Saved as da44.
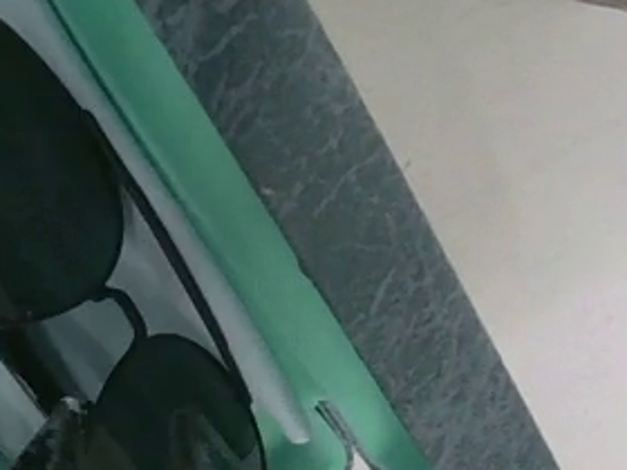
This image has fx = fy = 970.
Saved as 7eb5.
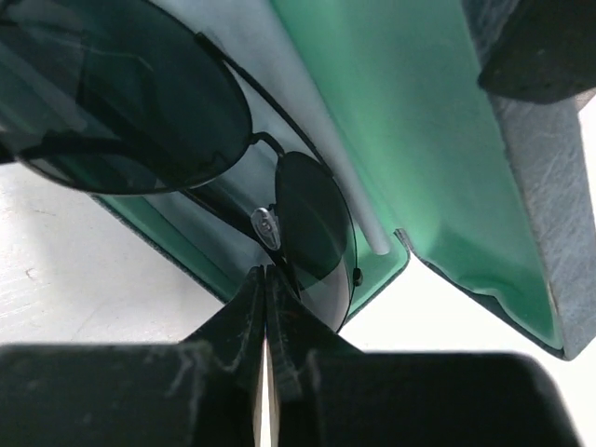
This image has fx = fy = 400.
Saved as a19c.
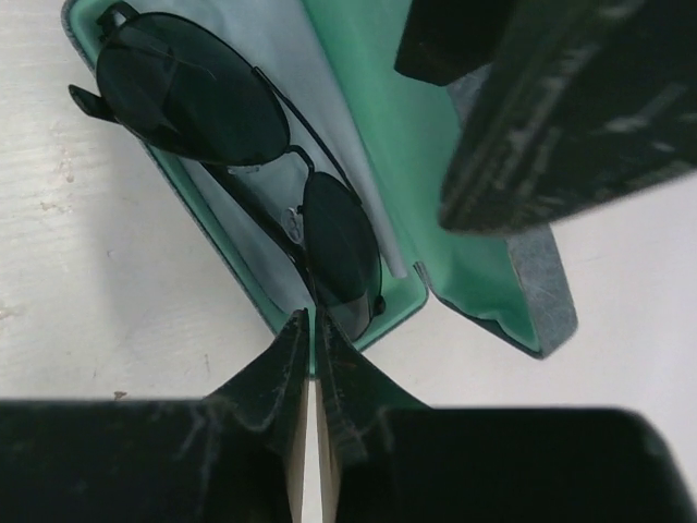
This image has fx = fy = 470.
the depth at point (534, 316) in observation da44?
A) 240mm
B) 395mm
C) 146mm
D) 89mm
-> A)
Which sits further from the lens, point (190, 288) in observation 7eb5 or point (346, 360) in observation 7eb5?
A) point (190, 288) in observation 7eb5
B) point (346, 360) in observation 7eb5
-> A)
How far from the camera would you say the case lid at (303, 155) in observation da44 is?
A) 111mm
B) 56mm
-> A)
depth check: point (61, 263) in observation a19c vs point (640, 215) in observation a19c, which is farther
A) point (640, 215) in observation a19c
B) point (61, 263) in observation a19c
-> A)
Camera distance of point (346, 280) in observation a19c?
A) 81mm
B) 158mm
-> B)
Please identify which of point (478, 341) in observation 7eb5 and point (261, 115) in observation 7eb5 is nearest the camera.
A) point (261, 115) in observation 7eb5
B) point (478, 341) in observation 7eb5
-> A)
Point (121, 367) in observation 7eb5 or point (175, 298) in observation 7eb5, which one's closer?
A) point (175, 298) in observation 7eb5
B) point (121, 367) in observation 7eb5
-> B)
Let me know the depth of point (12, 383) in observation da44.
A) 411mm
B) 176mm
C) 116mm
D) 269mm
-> B)
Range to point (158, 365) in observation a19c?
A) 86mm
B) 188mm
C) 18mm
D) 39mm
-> B)
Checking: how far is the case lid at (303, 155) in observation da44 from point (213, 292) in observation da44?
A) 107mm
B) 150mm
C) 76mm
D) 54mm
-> C)
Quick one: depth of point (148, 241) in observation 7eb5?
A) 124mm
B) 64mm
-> A)
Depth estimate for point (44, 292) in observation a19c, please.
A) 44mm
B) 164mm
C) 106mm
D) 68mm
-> B)
